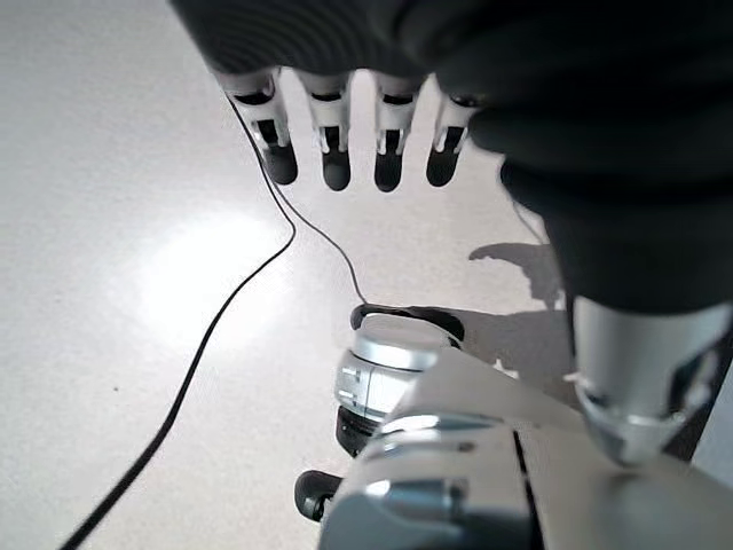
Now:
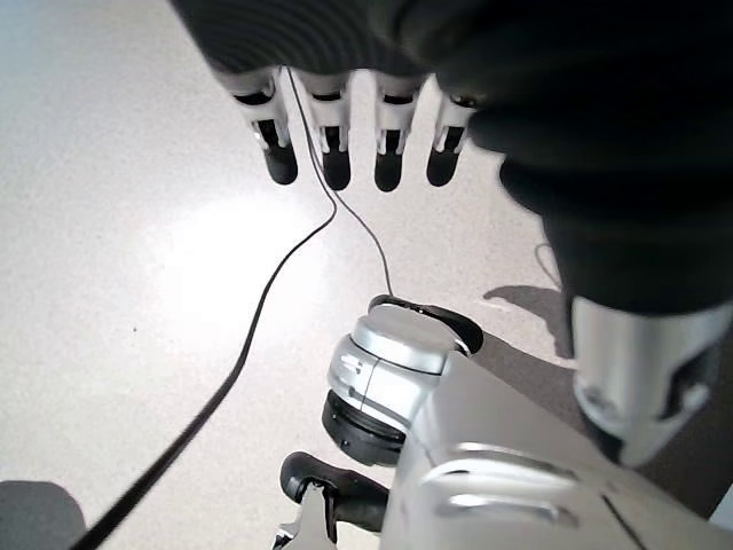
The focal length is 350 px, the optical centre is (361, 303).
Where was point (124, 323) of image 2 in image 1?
[103, 384]
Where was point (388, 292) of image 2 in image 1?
[363, 301]
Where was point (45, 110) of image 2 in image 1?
out of view
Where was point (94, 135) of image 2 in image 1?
[29, 195]
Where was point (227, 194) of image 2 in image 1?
[183, 232]
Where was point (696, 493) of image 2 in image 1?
[682, 434]
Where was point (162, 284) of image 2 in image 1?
[134, 337]
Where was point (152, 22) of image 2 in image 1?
[67, 66]
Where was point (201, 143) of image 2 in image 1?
[145, 185]
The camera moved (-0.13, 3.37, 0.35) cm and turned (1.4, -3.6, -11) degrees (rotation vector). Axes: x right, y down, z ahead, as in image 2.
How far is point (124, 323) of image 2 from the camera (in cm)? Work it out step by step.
Same point in image 1: (103, 384)
Lens distortion: small
With the camera's turn undone = (103, 384) rotated by (-1.4, 3.6, 11) degrees = (124, 342)
Disparity in y = 342 − 323 = 19 px
Pixels from centre = 342 − 303 = 39 px
Depth = (focal length × move down − pixels from centre × move ahead) ÷ disparity = (350 × 3.37 − 39 × 0.35) ÷ 19 = (1179.5 − 13.65) ÷ 19 = 1165.85 ÷ 19 = 61.4 cm
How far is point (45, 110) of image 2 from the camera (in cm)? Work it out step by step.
Same point in image 1: out of view, so can't triangulate
Depth by eye ≈ 66.1 cm
